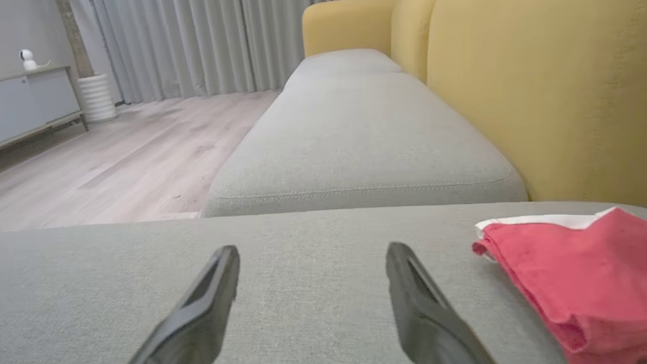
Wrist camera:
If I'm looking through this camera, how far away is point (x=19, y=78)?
Somewhere near 2.21 m.

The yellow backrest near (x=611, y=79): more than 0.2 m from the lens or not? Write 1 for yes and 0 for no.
1

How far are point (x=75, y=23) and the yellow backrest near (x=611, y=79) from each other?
They're about 3.58 m apart.

